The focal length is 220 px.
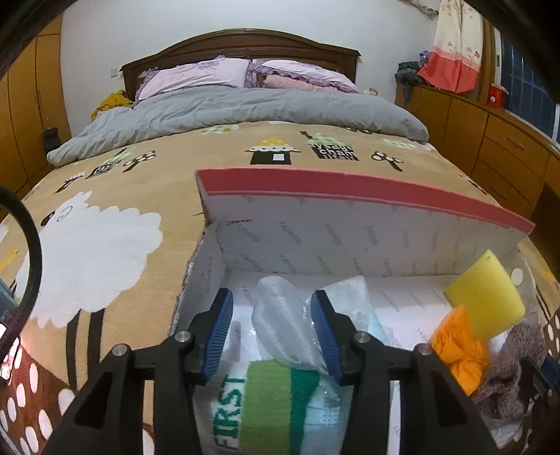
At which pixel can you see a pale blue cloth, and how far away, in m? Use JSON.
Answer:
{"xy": [325, 415], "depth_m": 0.076}

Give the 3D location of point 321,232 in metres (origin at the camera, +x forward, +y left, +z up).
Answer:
(0.130, -0.025, -0.003)

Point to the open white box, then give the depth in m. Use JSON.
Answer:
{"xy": [315, 240], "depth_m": 0.137}

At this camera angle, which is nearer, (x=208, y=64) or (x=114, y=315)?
(x=114, y=315)

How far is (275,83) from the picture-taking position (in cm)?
104.7

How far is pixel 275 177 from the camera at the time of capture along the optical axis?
104mm

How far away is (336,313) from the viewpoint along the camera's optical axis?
9.2cm

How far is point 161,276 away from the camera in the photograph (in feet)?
0.556

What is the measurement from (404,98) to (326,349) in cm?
223.0

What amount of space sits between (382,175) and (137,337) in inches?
16.90

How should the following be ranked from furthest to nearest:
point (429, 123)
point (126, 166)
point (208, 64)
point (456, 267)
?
point (429, 123) > point (208, 64) > point (126, 166) > point (456, 267)

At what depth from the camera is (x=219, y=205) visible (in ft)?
0.378

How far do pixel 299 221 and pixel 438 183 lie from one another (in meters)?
0.438

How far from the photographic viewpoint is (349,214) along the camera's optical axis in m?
0.118

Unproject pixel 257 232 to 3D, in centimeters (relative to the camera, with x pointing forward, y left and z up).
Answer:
(13.2, 1.4, -0.3)

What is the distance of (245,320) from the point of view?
0.136 metres

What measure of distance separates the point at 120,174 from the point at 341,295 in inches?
19.11

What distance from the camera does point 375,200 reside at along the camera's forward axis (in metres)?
0.110

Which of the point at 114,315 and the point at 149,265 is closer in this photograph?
the point at 114,315
